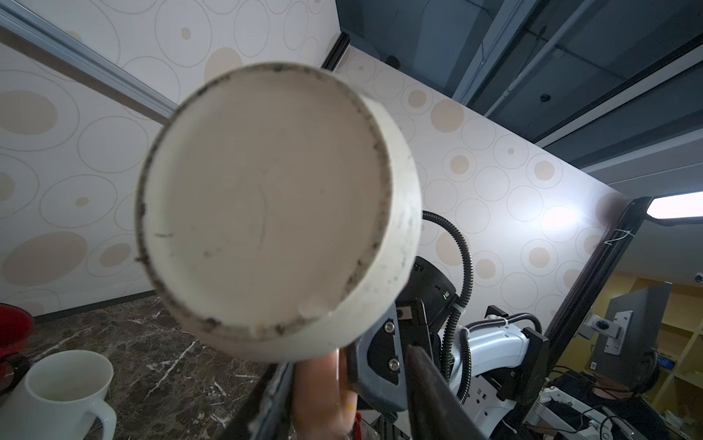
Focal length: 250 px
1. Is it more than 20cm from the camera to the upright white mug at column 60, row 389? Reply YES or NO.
YES.
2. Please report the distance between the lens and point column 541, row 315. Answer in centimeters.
The depth of point column 541, row 315 is 73.6cm.
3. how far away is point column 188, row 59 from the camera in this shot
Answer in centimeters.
Point column 188, row 59 has a depth from the camera of 45.7cm.
